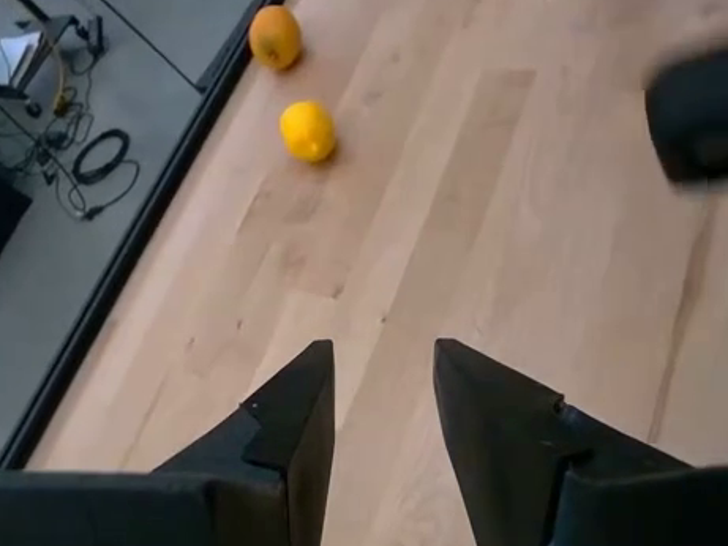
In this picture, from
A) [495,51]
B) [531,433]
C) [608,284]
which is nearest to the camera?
[531,433]

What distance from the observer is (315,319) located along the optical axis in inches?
17.05

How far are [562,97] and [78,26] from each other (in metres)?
3.253

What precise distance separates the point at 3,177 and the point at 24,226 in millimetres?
274

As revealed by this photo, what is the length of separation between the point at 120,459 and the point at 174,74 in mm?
2297

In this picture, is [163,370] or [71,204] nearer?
[163,370]

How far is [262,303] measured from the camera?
1.511 feet

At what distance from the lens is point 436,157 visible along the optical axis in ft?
1.515

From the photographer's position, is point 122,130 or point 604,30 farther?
point 122,130

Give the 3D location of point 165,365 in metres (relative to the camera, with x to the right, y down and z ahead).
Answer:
(-0.188, 0.087, 0.471)

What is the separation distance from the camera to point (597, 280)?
0.364 m

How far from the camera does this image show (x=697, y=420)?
30.8 cm

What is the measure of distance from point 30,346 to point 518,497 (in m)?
2.267

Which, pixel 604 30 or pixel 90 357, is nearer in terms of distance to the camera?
pixel 604 30

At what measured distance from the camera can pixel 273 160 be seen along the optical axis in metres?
0.538

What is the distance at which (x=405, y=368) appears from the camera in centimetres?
38.6

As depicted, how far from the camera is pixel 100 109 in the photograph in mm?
2475

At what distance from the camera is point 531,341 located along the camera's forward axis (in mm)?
362

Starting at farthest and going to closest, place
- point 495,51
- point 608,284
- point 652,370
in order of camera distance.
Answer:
point 495,51 > point 608,284 > point 652,370

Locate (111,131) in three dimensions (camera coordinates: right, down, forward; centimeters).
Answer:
(-119.2, -66.6, 233.7)

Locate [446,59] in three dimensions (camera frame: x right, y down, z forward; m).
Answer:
(0.080, -0.210, 0.510)

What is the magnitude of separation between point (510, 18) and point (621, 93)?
14.5 cm
